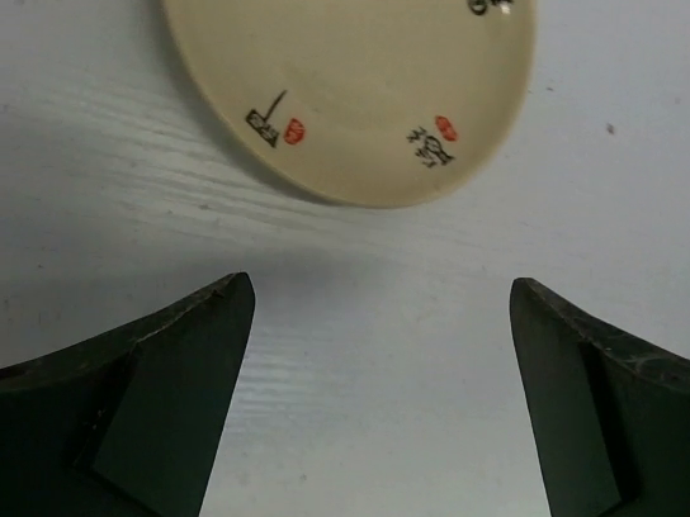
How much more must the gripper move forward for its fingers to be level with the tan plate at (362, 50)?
4 in

